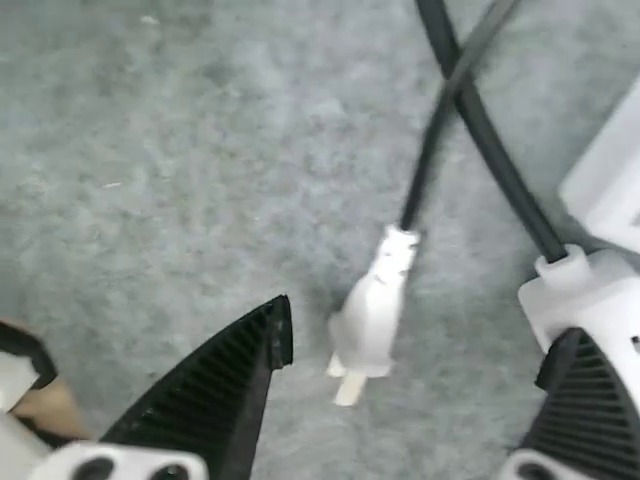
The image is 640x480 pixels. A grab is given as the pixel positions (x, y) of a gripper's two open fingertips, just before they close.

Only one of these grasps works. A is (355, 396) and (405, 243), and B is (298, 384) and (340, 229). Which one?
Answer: A

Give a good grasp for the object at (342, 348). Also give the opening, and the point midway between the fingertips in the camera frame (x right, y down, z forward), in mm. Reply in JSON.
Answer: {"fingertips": [[324, 306], [401, 349]], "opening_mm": 28, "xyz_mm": [10, 26, 133]}

